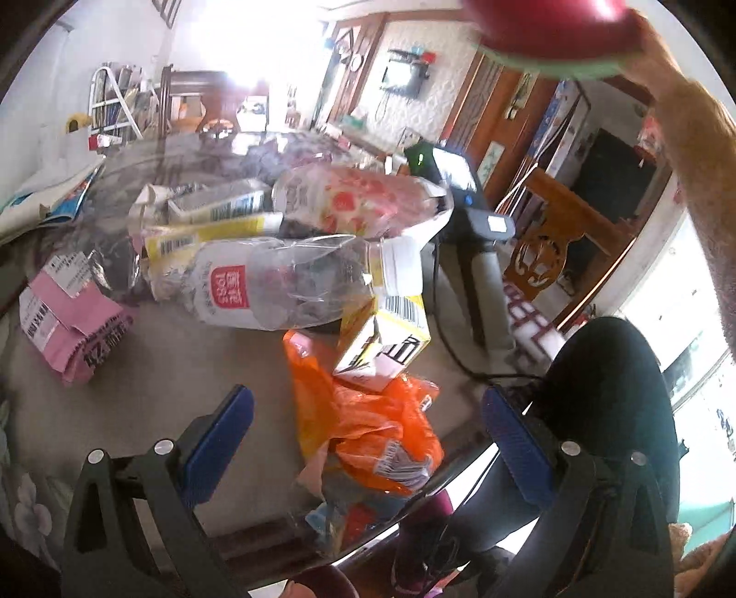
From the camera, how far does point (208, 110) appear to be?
564 millimetres

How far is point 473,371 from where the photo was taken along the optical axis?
243mm

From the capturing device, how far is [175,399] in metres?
0.143

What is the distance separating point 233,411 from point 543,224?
877 millimetres

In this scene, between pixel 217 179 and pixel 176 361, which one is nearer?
pixel 176 361

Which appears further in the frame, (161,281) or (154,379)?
(161,281)

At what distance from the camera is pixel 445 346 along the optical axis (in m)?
0.255

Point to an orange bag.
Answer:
[368,428]

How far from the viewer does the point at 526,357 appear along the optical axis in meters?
0.279

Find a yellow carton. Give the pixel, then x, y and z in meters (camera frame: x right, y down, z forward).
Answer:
[391, 336], at (0.011, 0.013, 0.139)

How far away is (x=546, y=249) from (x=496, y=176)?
1.766 m

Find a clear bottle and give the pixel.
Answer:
(294, 285)

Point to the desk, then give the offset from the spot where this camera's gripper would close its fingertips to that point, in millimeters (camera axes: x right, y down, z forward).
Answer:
(175,368), offset (-131, 5, 27)

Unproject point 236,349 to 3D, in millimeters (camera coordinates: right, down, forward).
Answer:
(-95, 28, 186)

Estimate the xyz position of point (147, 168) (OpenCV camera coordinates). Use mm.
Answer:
(-401, -257, 347)

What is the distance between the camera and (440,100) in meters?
2.266

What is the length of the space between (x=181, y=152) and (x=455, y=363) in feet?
2.062

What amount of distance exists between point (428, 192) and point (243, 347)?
170 mm

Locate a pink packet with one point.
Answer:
(69, 322)

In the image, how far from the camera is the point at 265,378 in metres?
0.179

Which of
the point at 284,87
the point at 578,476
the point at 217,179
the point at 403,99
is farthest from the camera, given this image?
the point at 403,99

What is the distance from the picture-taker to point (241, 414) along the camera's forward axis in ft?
0.312
